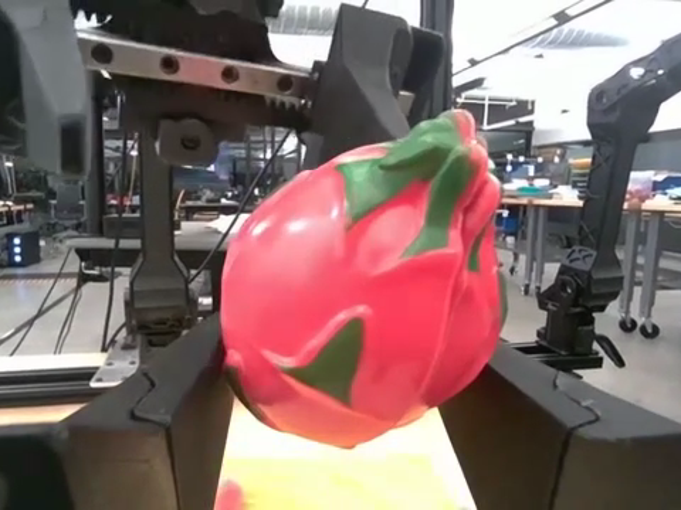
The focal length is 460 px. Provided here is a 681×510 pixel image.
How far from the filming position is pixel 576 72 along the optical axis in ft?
16.365

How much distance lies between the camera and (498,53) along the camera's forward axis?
4.817m

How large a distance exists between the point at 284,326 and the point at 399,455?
0.433 meters

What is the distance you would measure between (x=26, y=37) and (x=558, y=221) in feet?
15.948

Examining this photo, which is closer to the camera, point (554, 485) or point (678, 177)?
point (554, 485)

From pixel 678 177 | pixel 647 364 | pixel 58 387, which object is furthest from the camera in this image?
pixel 678 177

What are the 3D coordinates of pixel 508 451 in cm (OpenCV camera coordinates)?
(2.7, 3.2, 7.8)

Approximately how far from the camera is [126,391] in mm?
65

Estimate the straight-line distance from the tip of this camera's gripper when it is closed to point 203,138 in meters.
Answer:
0.105

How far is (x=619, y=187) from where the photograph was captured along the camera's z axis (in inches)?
24.94

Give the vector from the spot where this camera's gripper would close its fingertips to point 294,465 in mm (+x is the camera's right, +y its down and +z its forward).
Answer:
(-44, 179, 317)

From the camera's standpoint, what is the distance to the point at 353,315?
0.208 ft

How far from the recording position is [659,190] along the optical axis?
358.3 cm

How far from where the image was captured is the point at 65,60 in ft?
0.299

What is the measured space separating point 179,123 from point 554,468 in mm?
156

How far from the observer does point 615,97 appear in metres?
0.608

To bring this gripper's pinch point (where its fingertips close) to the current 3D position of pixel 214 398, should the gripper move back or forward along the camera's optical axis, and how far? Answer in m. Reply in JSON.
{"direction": "back", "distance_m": 0.030}

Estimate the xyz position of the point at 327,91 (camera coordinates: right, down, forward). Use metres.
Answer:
(-0.005, -0.054, 0.152)

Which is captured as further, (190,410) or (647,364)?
(647,364)

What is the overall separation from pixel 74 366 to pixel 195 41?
60.4 cm

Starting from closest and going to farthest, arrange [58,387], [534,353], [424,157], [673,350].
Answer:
[424,157] → [58,387] → [534,353] → [673,350]

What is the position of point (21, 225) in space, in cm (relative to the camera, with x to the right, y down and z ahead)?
(-321.8, -29.6, 433.7)

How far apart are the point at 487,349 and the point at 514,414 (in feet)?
0.040

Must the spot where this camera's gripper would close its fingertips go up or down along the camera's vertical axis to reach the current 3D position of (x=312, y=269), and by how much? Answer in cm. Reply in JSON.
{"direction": "up", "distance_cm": 1.8}

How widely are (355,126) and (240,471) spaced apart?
378 millimetres

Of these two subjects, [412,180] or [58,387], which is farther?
[58,387]

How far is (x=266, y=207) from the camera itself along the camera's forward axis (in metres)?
0.077
